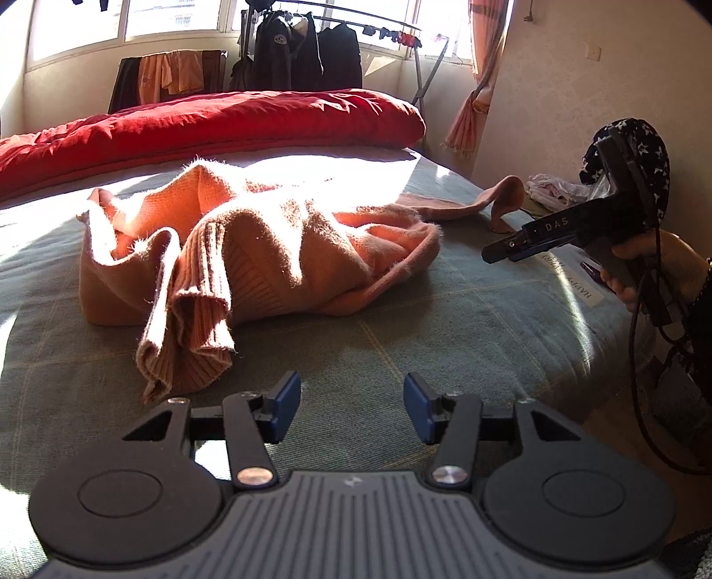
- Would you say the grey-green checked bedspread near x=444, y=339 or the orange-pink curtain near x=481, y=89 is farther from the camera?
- The orange-pink curtain, by depth.
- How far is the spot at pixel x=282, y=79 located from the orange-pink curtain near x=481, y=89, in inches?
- Approximately 49 in.
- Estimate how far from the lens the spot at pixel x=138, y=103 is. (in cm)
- Estimated at 127 cm.
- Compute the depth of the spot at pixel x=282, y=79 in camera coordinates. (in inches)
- Around 51 in.
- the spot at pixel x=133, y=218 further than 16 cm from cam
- yes
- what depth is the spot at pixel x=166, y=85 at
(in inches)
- 50 in.
